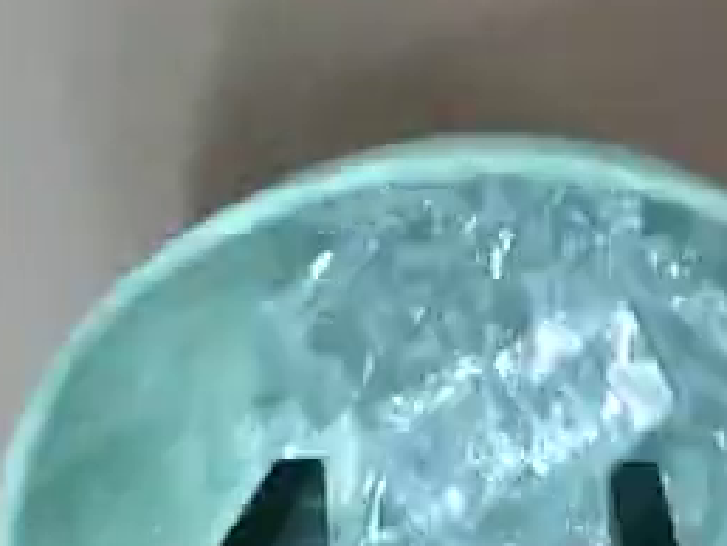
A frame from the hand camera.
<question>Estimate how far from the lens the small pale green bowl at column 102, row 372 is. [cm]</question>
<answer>Looks like 16.5 cm.</answer>
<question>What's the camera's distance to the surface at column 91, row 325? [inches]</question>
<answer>The surface at column 91, row 325 sits about 6.3 in away.</answer>
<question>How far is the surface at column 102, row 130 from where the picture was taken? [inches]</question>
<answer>Approximately 7.7 in.</answer>
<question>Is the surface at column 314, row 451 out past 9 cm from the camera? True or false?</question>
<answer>true</answer>
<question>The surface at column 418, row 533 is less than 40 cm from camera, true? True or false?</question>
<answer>true</answer>
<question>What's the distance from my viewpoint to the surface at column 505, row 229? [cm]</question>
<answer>Approximately 16.9 cm.</answer>
